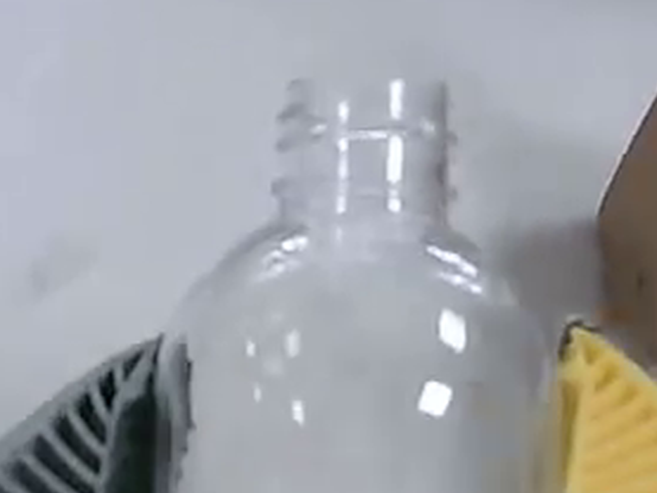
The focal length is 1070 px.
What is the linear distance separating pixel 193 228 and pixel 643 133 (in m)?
0.117

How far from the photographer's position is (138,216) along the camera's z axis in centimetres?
27.3

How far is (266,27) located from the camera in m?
0.329

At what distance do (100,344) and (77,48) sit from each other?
0.105 meters

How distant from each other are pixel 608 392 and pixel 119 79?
0.222 meters

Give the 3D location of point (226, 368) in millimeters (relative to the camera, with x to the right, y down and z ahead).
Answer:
(-10, 12, 105)

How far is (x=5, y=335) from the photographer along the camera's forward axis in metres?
0.243

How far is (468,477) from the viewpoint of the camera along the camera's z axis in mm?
103

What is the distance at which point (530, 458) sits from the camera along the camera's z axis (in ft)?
0.350

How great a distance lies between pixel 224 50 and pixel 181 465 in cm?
22.8

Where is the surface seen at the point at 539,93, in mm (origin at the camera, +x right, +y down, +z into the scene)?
(65, -47, 329)

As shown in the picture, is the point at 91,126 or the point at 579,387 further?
the point at 91,126

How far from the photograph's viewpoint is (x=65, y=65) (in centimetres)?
30.4

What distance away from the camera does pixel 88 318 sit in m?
0.250

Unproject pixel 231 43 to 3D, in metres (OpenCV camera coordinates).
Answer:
(-0.030, -0.062, 0.321)

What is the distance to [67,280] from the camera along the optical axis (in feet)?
0.839

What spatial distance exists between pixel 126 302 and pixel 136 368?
0.142 meters

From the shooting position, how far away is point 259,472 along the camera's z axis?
0.102m
